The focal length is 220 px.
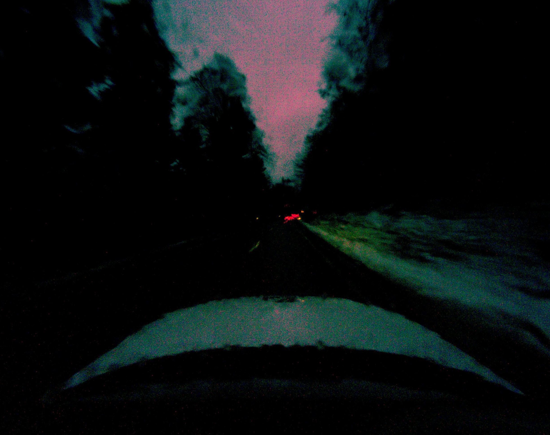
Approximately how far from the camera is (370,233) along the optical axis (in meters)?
10.1

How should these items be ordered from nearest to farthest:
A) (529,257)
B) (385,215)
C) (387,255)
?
(529,257) → (387,255) → (385,215)

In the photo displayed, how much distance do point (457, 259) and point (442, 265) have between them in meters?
0.40

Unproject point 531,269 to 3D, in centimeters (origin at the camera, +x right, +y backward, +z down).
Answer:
(456, -373, 90)

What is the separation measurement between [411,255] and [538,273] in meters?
2.97

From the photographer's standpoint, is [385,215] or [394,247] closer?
[394,247]

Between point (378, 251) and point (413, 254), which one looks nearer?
point (413, 254)

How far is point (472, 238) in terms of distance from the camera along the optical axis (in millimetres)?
5190

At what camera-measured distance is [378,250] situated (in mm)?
8123

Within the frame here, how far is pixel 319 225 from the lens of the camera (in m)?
21.4

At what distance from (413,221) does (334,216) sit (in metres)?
10.7

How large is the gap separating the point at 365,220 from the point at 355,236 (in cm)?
133

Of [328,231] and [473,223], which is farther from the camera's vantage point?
[328,231]

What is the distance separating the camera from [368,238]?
32.1ft

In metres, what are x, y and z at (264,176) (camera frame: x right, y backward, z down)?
(-1.62, -46.24, -8.76)

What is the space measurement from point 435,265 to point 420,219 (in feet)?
9.92

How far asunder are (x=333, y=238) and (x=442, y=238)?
6.55 m

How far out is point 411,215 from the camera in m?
8.49

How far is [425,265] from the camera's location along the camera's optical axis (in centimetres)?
548

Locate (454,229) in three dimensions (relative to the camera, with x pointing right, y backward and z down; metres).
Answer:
(5.16, -6.05, 0.32)

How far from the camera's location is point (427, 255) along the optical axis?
5.94 meters

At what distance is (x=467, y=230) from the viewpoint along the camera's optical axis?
566 cm

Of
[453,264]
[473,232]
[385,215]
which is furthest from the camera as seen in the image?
[385,215]
